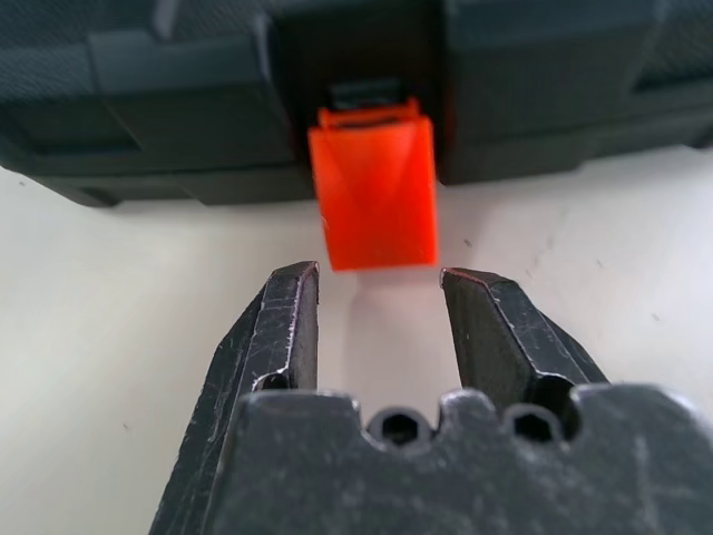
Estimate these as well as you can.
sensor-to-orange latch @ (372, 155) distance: 9.7 cm
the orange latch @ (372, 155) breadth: 2.7 cm
